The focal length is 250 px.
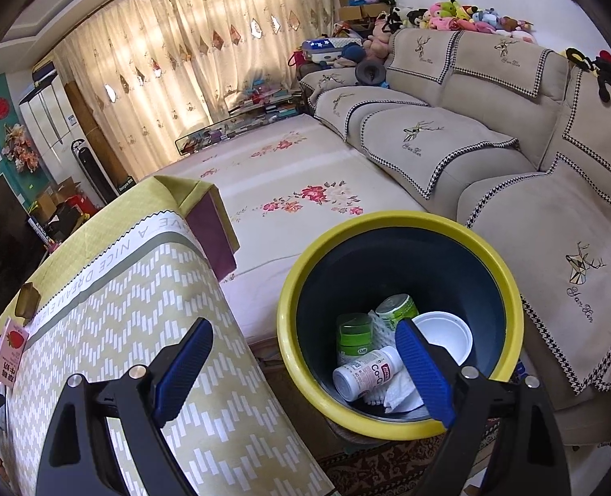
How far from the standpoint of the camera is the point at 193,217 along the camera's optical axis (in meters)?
0.442

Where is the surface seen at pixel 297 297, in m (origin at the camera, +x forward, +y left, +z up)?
(0.232, 0.008, -0.047)

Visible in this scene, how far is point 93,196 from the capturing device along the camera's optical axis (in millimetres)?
1716

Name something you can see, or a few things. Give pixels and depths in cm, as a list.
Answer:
- white pill bottle [366, 372]: 25.8 cm
- white bowl [446, 337]: 27.3 cm

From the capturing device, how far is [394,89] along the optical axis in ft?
4.921

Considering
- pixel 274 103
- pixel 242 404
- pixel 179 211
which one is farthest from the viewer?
pixel 274 103

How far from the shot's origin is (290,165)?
4.653ft

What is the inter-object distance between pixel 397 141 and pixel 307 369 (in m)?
0.988

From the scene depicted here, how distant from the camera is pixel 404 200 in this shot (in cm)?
100.3

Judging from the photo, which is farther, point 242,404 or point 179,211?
point 179,211

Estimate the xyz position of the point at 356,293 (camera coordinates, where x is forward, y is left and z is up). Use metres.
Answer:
(0.321, -0.067, -0.060)

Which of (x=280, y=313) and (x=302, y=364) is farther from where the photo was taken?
(x=280, y=313)

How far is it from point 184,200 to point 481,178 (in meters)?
0.843

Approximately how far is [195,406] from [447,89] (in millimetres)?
1659

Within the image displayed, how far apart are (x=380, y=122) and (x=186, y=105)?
217.7 cm

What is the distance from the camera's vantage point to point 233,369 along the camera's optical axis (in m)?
0.170

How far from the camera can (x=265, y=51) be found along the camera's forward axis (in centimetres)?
193.7

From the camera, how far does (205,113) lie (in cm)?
226.9
